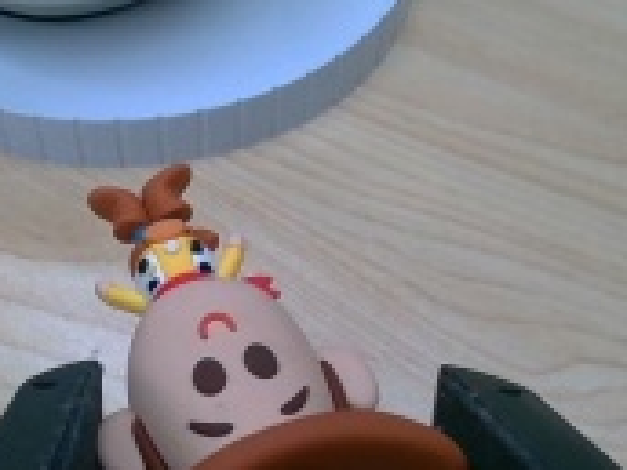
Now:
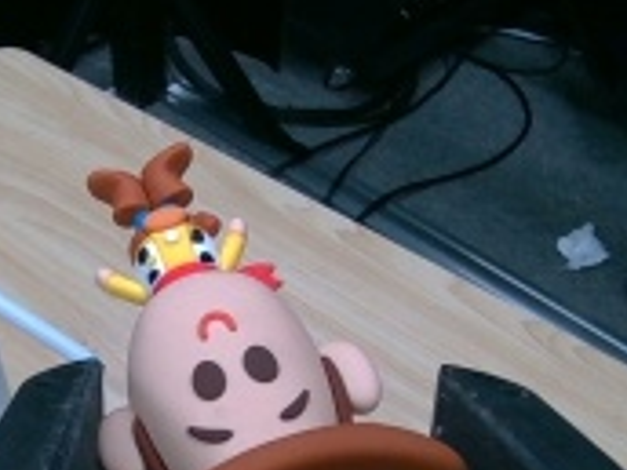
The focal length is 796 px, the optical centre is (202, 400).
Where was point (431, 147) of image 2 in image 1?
out of view
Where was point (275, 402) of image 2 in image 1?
moved
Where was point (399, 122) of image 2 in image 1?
out of view
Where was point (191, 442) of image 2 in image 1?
moved
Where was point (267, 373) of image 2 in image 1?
moved
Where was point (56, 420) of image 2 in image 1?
on the gripper
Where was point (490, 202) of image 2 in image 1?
out of view
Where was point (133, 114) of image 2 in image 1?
out of view
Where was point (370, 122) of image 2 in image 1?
out of view
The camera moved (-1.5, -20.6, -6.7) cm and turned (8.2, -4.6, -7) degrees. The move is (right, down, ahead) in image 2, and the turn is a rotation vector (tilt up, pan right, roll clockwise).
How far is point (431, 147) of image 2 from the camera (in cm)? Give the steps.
Same point in image 1: out of view, so can't triangulate
Estimated depth ~ 154.1 cm
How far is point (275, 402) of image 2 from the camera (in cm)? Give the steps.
Same point in image 1: it moved, so can't triangulate
Estimated depth ~ 9.1 cm
